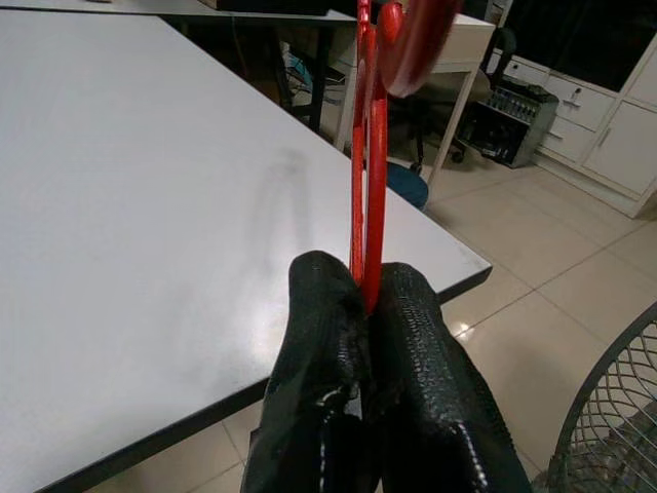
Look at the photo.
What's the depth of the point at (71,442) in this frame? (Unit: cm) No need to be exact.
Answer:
16 centimetres
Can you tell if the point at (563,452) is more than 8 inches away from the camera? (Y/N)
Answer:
Y
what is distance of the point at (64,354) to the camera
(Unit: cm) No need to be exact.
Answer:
19 centimetres
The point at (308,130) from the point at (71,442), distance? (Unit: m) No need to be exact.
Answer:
0.34 metres
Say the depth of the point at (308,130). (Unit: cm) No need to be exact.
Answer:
43 centimetres
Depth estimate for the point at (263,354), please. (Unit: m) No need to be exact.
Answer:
0.20 metres
